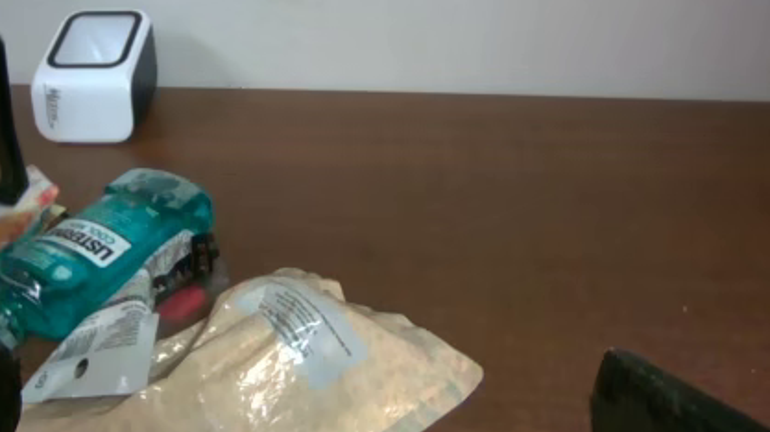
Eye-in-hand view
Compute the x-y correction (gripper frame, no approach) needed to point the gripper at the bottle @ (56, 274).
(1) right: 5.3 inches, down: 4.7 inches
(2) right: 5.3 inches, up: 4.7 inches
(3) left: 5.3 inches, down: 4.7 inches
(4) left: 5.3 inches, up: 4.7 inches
(3) left: 5.3 inches, down: 4.7 inches
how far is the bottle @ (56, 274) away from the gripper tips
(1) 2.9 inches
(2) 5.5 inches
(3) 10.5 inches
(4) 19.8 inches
(3) 10.5 inches
